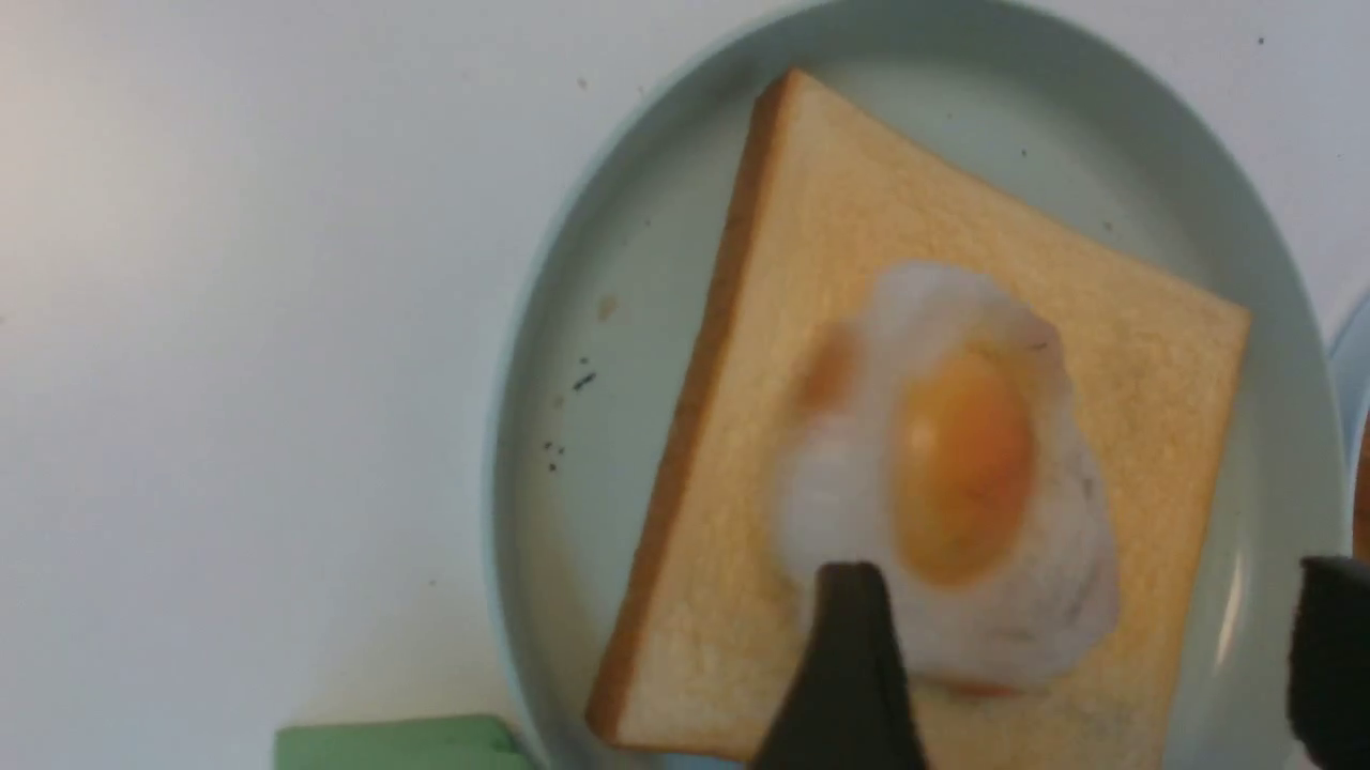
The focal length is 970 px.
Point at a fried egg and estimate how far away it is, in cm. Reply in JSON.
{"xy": [953, 482], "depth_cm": 16.3}
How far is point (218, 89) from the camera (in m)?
0.163
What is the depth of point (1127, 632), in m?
0.191
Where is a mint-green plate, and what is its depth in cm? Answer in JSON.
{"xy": [556, 427], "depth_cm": 17.4}
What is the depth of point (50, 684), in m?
0.149
